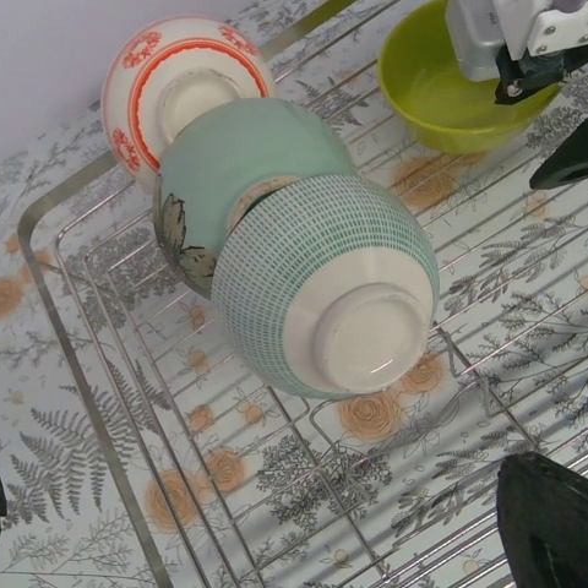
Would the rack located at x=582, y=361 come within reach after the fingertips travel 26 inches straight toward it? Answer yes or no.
yes

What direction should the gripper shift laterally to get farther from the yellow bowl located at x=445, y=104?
left

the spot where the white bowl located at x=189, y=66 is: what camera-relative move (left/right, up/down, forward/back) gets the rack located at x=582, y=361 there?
left by 9.3 inches, up by 6.5 inches, back by 1.2 inches

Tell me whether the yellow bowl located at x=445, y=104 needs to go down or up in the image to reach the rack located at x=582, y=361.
down

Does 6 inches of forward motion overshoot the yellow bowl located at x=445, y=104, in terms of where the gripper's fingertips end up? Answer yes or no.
no

